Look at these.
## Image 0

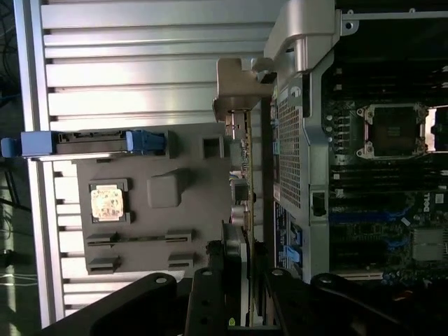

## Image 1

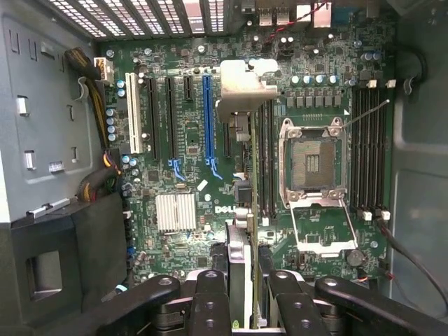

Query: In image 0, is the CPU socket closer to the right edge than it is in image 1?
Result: yes
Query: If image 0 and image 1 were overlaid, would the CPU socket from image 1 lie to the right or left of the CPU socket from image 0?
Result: left
